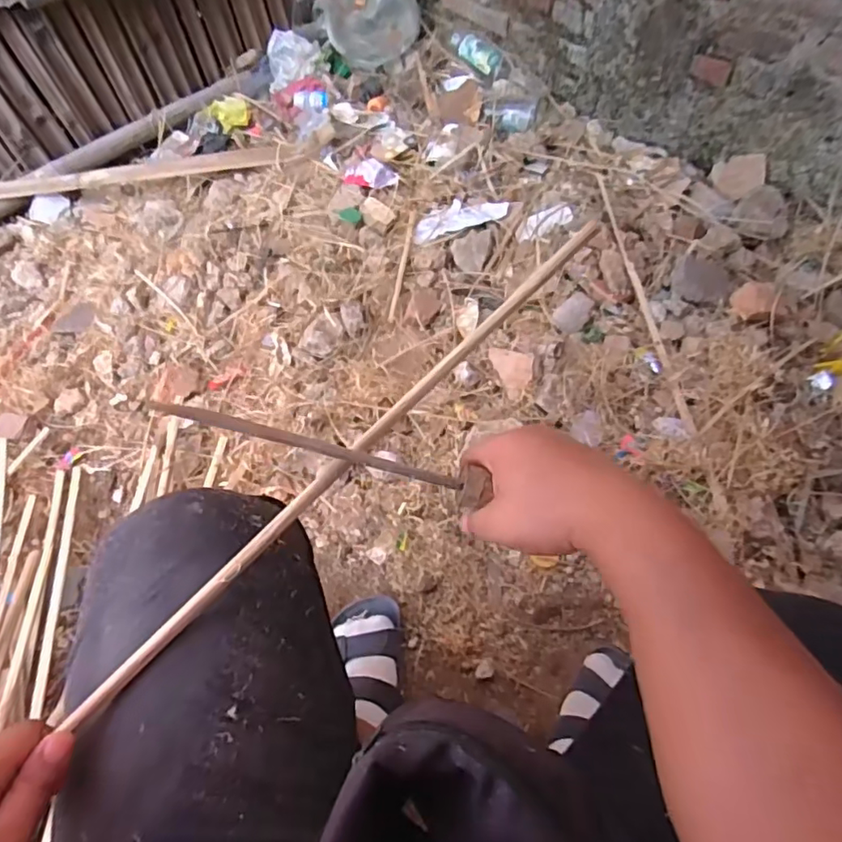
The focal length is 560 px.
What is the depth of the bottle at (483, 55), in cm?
126.1
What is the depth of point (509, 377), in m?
0.88
